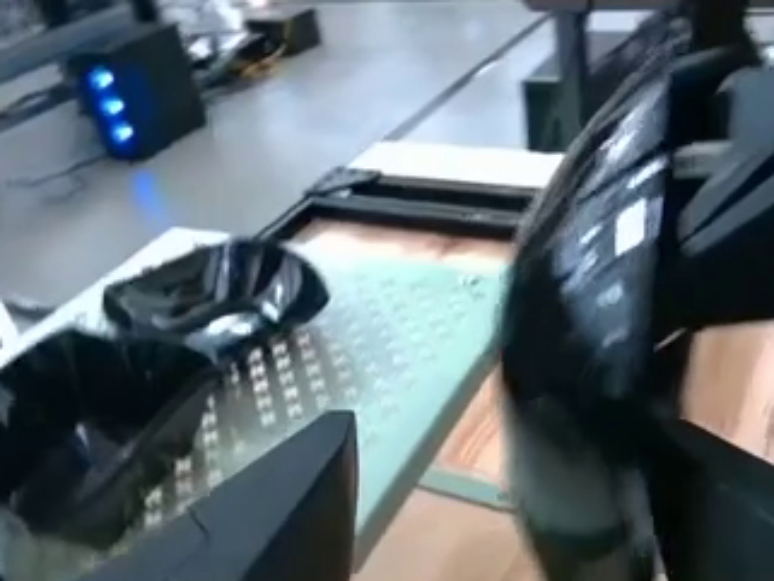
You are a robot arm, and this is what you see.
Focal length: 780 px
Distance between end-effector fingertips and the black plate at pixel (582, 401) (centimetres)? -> About 1.5cm
